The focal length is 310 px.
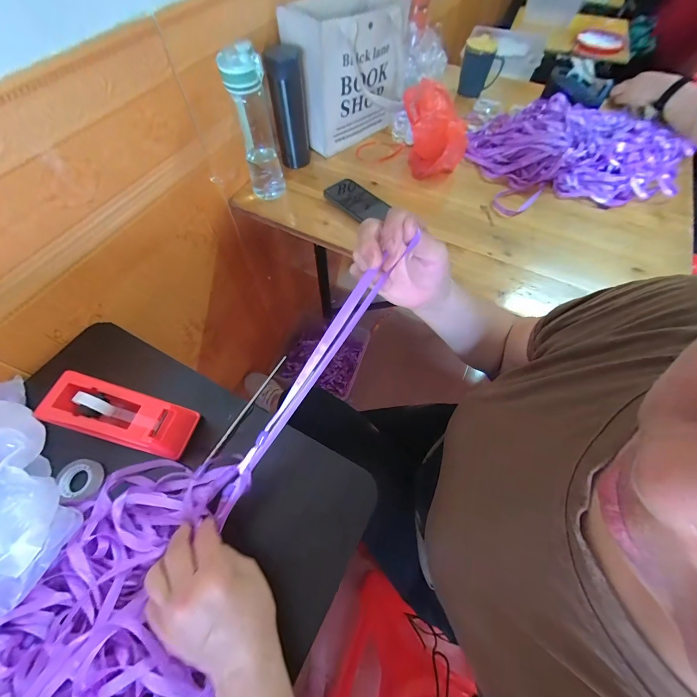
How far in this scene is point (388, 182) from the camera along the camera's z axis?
675mm

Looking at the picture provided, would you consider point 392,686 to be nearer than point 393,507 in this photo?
No

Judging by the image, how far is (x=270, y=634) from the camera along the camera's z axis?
0.266 meters

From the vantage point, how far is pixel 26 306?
42.0 cm

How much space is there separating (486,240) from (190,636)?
69.2 cm

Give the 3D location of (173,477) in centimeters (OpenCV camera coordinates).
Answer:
(-19.9, 14.7, 34.8)

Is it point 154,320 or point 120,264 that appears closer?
point 120,264

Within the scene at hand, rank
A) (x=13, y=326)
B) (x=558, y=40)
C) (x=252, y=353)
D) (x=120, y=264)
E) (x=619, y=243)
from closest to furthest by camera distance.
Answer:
1. (x=13, y=326)
2. (x=120, y=264)
3. (x=619, y=243)
4. (x=252, y=353)
5. (x=558, y=40)

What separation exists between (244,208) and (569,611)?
0.734 metres

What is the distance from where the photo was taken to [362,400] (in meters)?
1.022

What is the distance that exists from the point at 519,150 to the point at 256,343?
904 millimetres

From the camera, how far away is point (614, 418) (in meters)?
0.203

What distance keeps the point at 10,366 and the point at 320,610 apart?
1.704ft

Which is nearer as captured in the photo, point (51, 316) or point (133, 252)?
point (51, 316)

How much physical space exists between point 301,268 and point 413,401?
0.868 m

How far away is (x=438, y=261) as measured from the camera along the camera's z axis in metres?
0.294

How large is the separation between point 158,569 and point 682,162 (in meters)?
1.241

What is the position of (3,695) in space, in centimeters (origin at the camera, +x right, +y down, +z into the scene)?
(-28.5, 28.6, 25.3)

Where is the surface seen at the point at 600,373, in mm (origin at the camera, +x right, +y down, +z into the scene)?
(189, 19, 230)

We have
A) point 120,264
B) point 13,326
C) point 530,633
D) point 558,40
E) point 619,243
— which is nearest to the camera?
point 530,633

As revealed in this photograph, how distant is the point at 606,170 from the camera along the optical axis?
2.164 ft

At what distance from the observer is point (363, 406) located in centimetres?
102.3

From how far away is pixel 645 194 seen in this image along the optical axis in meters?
0.663
